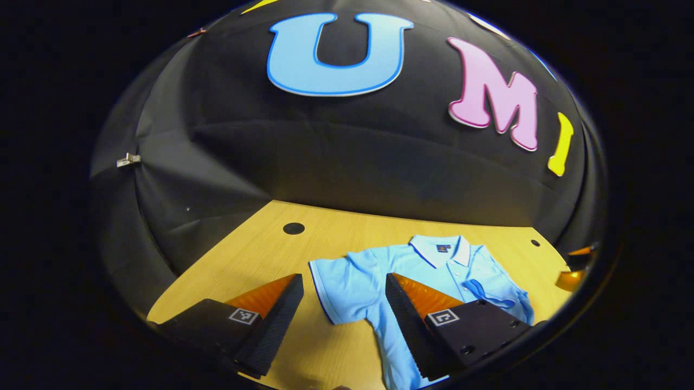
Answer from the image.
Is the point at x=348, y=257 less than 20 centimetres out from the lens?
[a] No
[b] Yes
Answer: a
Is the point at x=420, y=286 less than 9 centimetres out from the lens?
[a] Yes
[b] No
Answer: b
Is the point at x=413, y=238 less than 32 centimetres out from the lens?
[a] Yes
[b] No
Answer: b
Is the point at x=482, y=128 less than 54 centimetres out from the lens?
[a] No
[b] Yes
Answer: b
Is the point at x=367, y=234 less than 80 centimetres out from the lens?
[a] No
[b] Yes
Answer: b
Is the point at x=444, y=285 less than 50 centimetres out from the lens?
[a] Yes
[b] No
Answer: a
